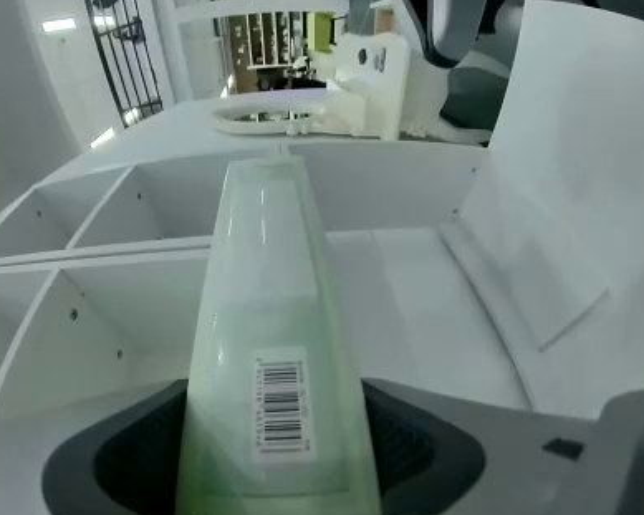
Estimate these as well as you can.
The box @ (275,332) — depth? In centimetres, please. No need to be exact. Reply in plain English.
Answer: Depth: 10 centimetres.
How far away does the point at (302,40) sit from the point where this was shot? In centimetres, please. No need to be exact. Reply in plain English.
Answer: The camera is 530 centimetres from the point at (302,40).
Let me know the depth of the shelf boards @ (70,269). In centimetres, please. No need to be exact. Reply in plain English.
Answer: Looks like 21 centimetres.
